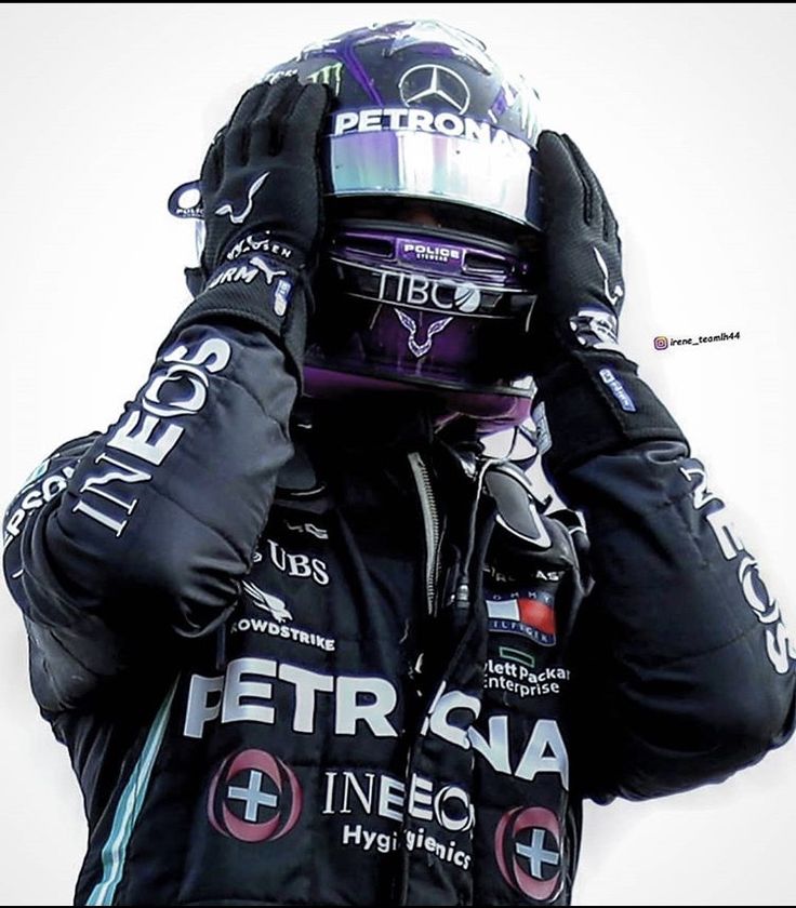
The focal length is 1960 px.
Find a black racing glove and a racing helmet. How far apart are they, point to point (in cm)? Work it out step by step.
Black racing glove: at (584, 322), depth: about 135.8 cm
Racing helmet: at (423, 218), depth: about 139.2 cm
Offset in the image plane: about 13.5 cm
Depth offset = 139.2 - 135.8 = 3.4 cm
Total distance = sqrt(offset in the image plane^2 + depth offset^2) = sqrt(13.5^2 + 3.4^2) = 13.9 cm
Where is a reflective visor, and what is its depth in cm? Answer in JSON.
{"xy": [435, 163], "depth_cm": 139.2}
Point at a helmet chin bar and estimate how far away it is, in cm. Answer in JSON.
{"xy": [422, 317], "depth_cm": 139.1}
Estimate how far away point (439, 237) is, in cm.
138.2
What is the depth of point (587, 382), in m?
1.33
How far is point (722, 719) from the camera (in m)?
1.25
